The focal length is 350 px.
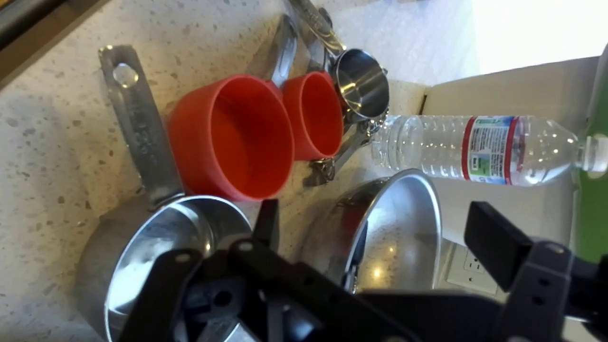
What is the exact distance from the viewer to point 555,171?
0.951 ft

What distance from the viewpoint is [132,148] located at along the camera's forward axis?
0.476ft

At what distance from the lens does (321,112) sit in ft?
0.883

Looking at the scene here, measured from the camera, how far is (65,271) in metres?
0.166

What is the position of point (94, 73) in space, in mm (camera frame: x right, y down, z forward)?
(-101, -47, 167)

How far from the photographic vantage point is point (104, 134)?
0.173m

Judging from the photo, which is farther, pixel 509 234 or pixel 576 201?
pixel 576 201

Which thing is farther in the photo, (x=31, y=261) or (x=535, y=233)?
(x=535, y=233)

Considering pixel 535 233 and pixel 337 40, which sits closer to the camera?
pixel 337 40

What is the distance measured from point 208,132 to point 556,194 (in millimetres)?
349

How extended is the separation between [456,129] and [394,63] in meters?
0.121

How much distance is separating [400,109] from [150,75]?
0.315 meters

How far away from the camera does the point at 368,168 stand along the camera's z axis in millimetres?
385

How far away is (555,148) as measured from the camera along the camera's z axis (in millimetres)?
286

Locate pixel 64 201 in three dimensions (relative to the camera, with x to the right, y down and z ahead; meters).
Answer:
(-0.113, 0.013, 0.163)

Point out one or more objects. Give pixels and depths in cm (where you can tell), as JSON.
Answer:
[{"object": "metal bowl", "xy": [409, 218], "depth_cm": 36.1}, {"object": "water bottle", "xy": [427, 143]}]

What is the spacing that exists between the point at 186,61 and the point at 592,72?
0.393 m

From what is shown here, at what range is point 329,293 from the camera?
0.282 ft
